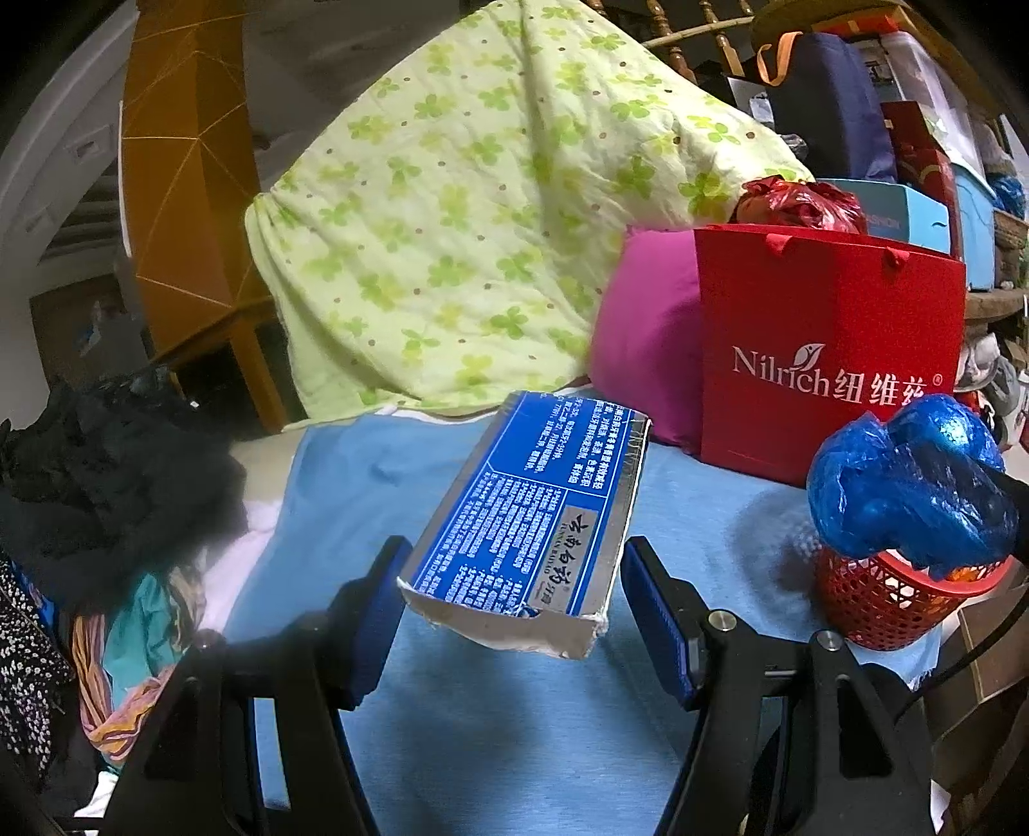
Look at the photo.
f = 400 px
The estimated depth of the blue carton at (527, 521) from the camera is 11.2 centimeters.
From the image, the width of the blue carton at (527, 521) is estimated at 5.6 centimeters.
